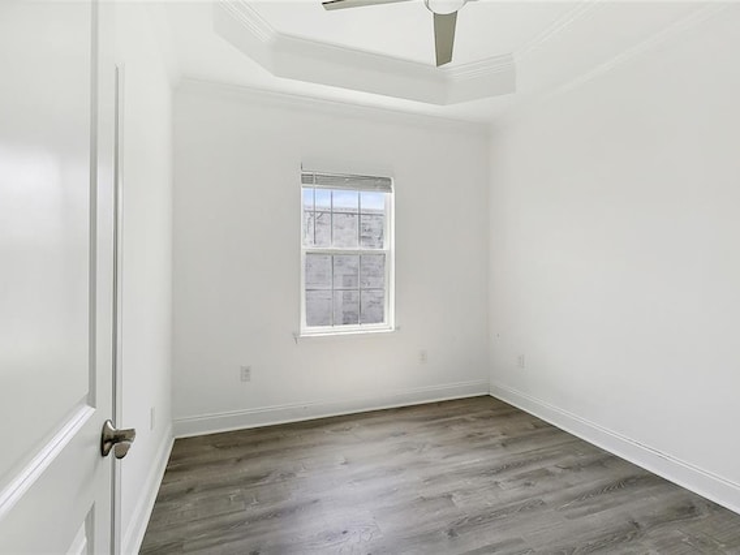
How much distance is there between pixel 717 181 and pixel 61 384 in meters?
2.92

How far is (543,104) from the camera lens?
10.7 ft

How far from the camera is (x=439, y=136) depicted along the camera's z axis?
3.68 meters

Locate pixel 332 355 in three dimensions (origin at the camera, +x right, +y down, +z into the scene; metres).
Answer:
(-0.32, 0.66, 3.33)

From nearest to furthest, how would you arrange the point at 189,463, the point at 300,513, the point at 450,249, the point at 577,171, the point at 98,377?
the point at 98,377 < the point at 300,513 < the point at 189,463 < the point at 577,171 < the point at 450,249

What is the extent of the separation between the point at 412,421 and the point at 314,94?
2.72 metres

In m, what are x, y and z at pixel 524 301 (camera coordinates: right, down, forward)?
(1.36, 0.21, 3.50)

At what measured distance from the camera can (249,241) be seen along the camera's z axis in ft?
10.1

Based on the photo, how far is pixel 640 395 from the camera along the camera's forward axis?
8.38ft

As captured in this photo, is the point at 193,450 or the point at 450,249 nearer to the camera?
the point at 193,450

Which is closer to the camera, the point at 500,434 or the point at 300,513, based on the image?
the point at 300,513

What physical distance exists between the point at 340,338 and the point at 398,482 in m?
1.31

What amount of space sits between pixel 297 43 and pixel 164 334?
2.16 meters

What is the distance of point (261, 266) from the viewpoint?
10.2 feet

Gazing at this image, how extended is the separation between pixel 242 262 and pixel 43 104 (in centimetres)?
257

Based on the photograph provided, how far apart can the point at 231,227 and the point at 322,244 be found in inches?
29.7

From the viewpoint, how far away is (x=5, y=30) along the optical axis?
1.51ft

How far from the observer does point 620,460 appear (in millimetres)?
2592

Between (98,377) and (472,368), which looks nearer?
(98,377)

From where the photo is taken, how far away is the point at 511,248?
12.0 ft

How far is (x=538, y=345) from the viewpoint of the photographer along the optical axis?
3.34 meters

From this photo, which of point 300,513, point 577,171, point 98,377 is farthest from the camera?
point 577,171

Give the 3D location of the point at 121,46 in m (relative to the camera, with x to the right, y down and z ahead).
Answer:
(-0.98, -0.91, 1.54)
